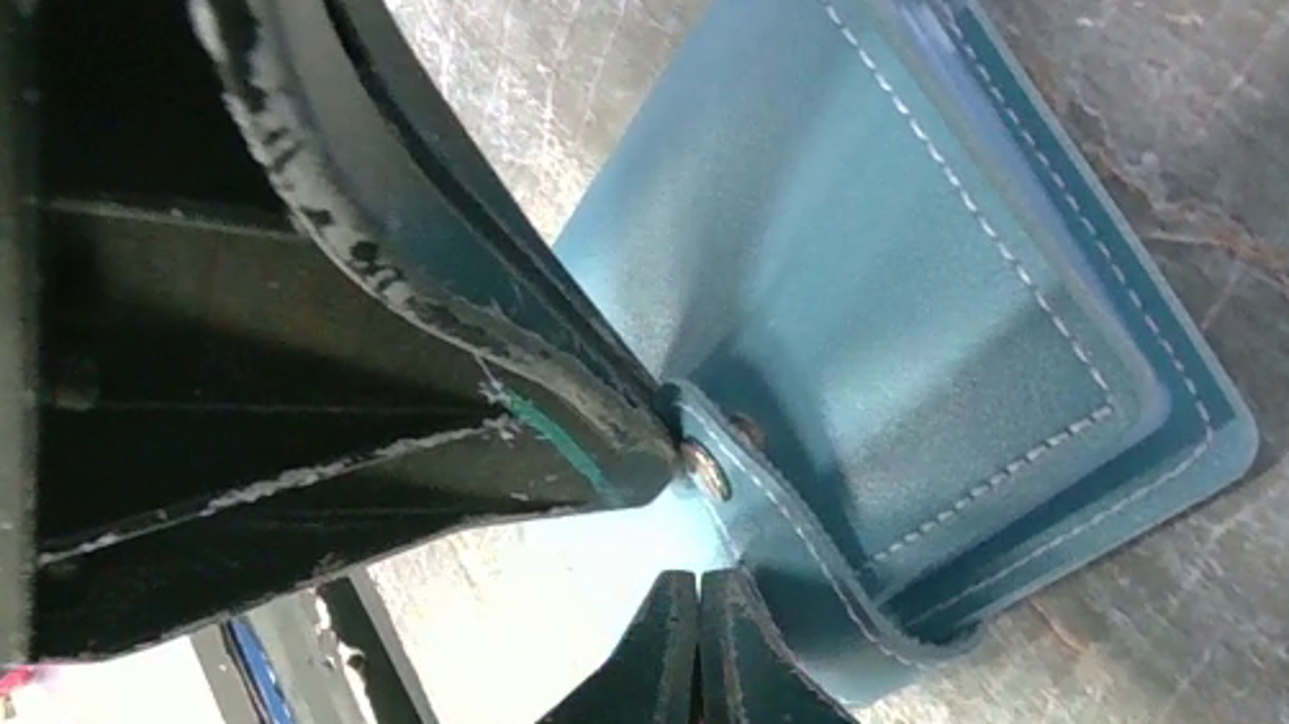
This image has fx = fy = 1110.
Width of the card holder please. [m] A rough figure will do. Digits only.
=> 0.06
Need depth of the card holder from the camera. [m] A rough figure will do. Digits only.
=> 0.13
